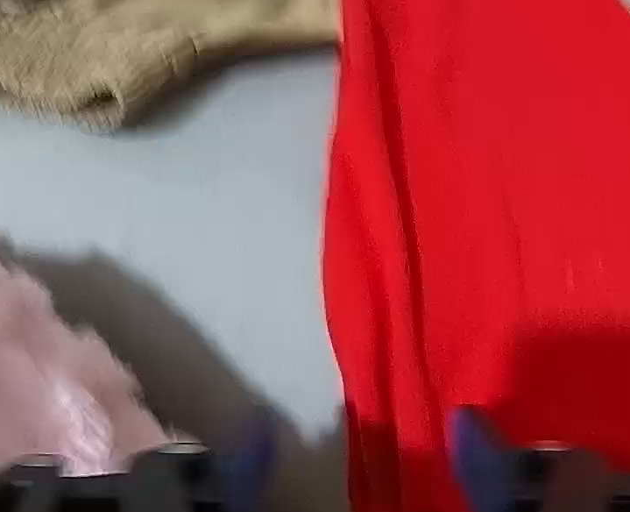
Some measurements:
Of the grey sofa at pixel (152, 210) and point (251, 458), the shallower in depth is point (251, 458).
From the viewpoint of this photo, point (168, 141) is 25.9 cm away.
The range from the camera to the red garment at pixel (502, 140) is 26.9 cm.
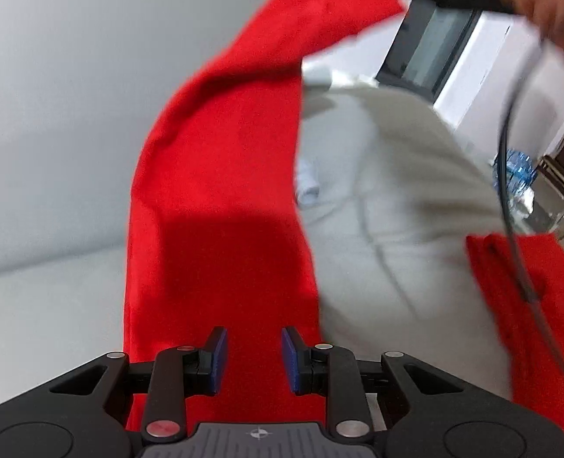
Of point (217, 341) and the grey sofa at pixel (16, 125), the shallower in depth is point (217, 341).
From the viewpoint of this photo, point (369, 193) is 30.2 cm away.
The range from the camera to point (27, 40) is 14.7 cm.
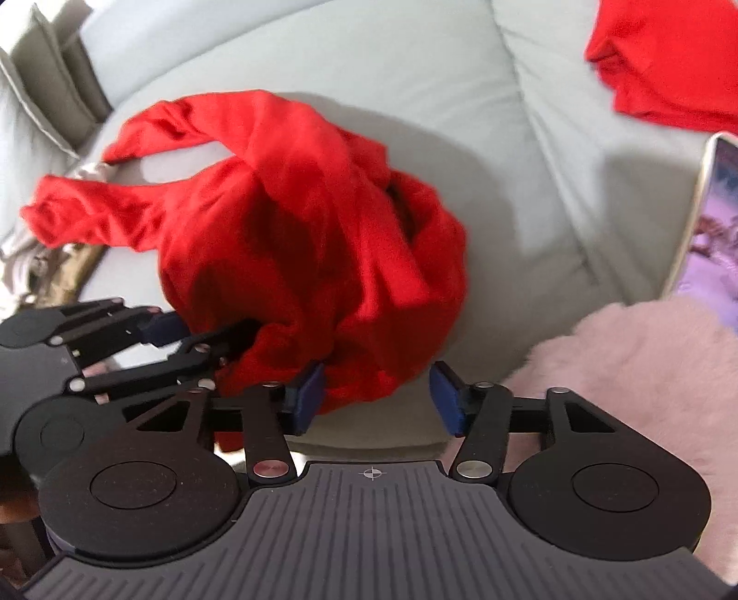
Of point (406, 127) and point (491, 503), the shallower in depth is point (491, 503).
From the viewpoint of this photo, point (590, 68) is 21.2 cm away.
The range from the camera to point (527, 542) is 3.9 cm.
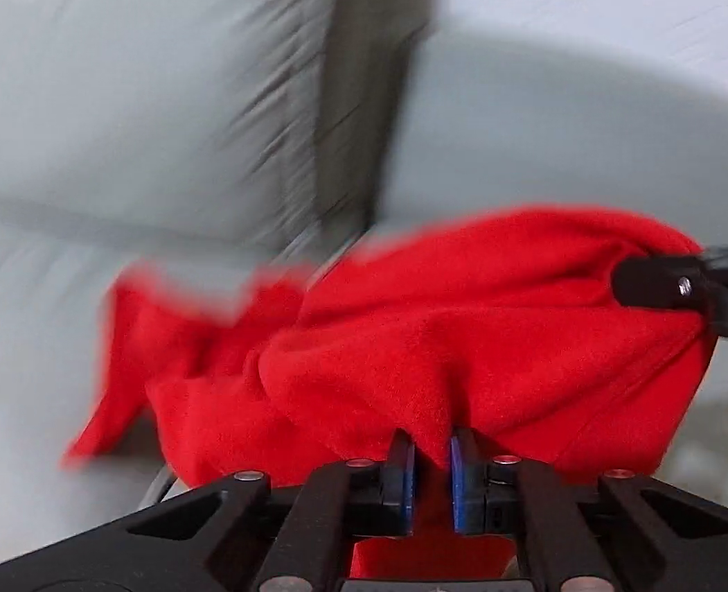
From the viewpoint of this photo, the big grey back cushion at pixel (143, 93) is 54.0 cm away.
The range from the camera to the curved sofa armrest at pixel (572, 127) is 59.4 cm.
